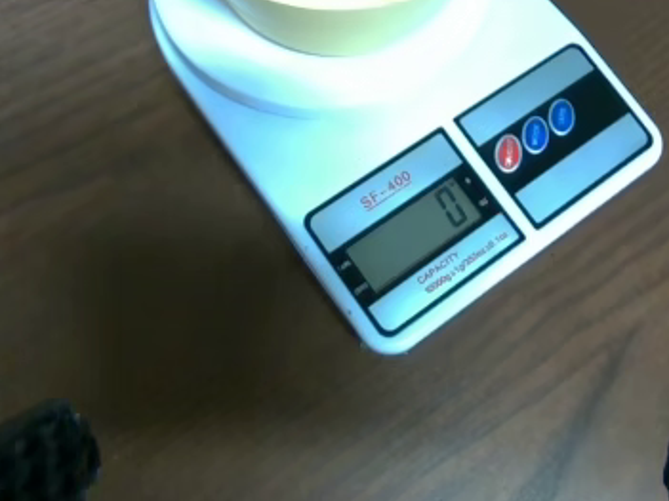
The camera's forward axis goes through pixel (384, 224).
Question: Provide the 3D position vector of the display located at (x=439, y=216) in the camera's frame, axes x right, y down, z forward, in inches.
Answer: (0.8, -0.1, 9.4)

